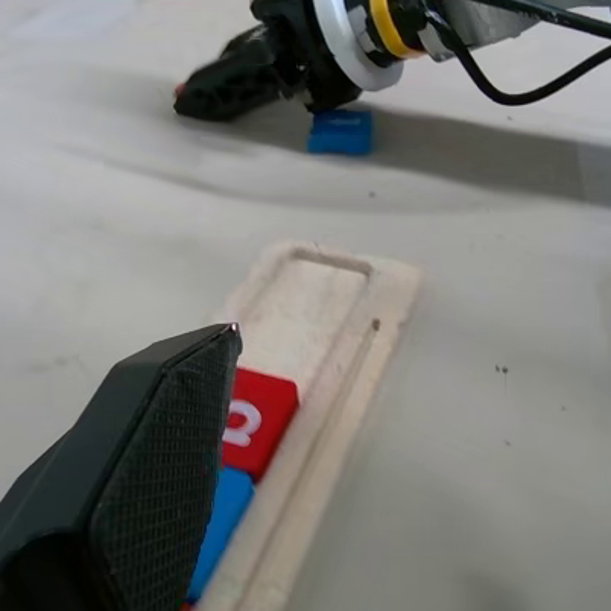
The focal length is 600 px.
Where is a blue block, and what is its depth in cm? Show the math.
Position in the image: (339, 129)
Opposite edges: (309, 132), (371, 132)
Apparent size = 371 - 309 = 62 px
True size ≈ 3.0 cm
Distance = focal length * true size / apparent size = 600 * 3.0 / 62 = 29.0 cm
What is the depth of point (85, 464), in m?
0.061
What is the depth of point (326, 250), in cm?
23.0
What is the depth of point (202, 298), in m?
0.212
